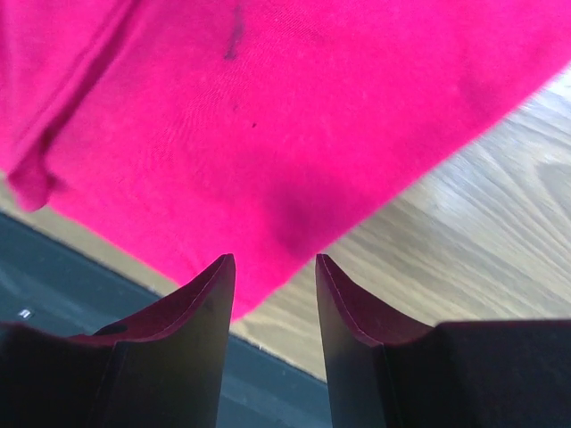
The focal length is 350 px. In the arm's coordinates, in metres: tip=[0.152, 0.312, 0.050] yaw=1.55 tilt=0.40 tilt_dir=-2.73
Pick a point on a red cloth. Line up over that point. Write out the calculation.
Red cloth: pixel (199, 129)
Going straight down, the gripper lands at: (286, 225)
Error right in the image ≈ -0.038 m
Error up in the image ≈ 0.048 m
Image right, in the arm's axes = (cos(yaw), sin(yaw)) = (cos(1.55), sin(1.55)) = (0.021, 1.000)
Image up, in the arm's axes = (-sin(yaw), cos(yaw)) = (-1.000, 0.021)
Move = error right × image right + error up × image up = -0.038 × (0.021, 1.000) + 0.048 × (-1.000, 0.021) = (-0.049, -0.037) m
New position = tip + move = (0.152, 0.312) + (-0.049, -0.037) = (0.103, 0.275) m
Distance to move = √((-0.049)² + (-0.037)²) = 0.061 m
Lined up before the move (within 0.02 m)? 0.061 ≥ 0.02, so no
